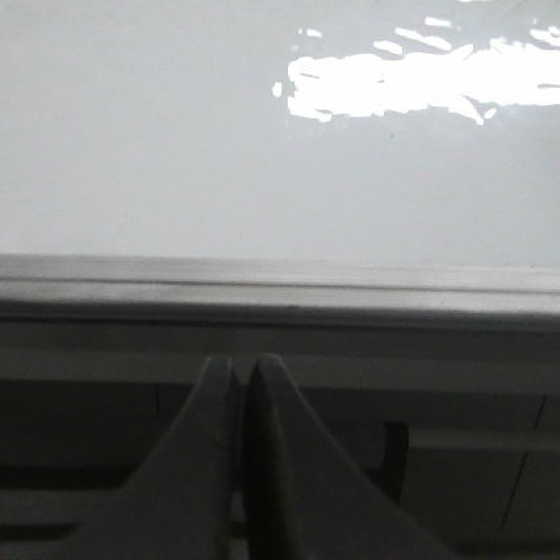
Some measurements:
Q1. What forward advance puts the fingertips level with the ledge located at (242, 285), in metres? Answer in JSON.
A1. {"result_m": 0.125}

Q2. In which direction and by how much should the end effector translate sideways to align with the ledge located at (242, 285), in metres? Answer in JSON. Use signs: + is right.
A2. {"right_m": 0.002}

